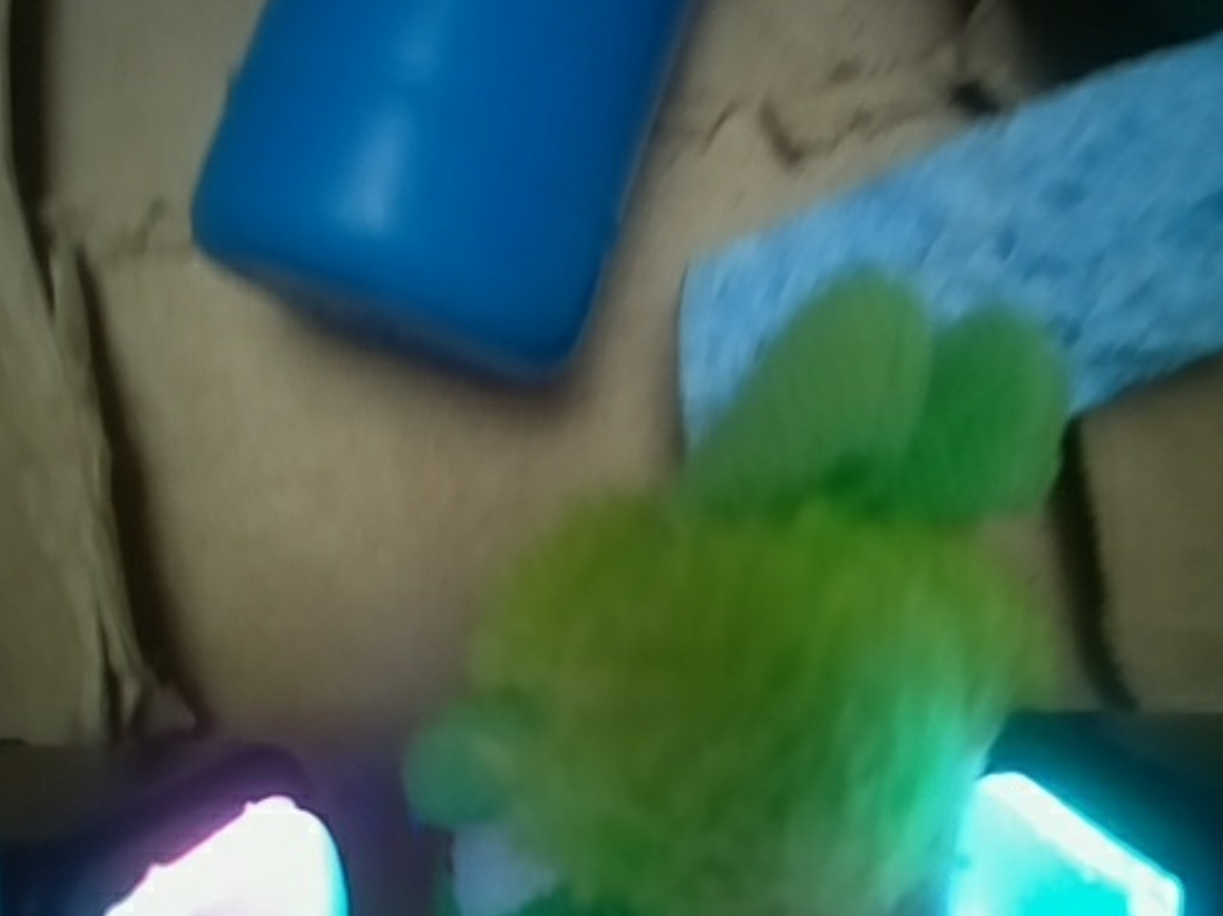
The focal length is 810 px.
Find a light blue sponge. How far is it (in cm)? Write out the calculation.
Location: (1194, 203)
Edge pixels: (984, 128), (1088, 407)
Apparent size = √((1088 - 984)² + (407 - 128)²) = 298 px
True size ≈ 2.7 cm
Distance = focal length · true size / apparent size = 810 · 2.7 / 298 = 7.3 cm
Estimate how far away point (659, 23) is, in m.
0.07
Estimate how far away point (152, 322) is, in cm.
8.7
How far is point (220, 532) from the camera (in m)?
0.09
